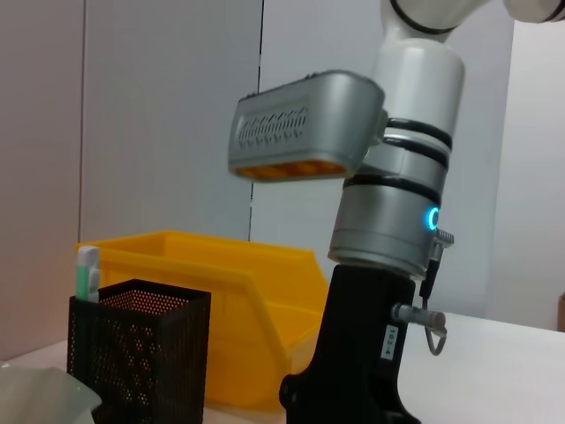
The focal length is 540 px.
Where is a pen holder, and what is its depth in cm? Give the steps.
Position in the image: (138, 348)
Edges: (68, 349), (206, 355)
Span in pixels = sqrt((206 - 68)**2 + (355 - 349)**2) = 138 px
True span ~ 9.6 cm
Depth = focal length * true span / span in pixels = 540 * 9.6 / 138 = 37.6 cm
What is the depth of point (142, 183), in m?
0.671
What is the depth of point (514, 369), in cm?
59.9
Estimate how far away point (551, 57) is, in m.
2.149
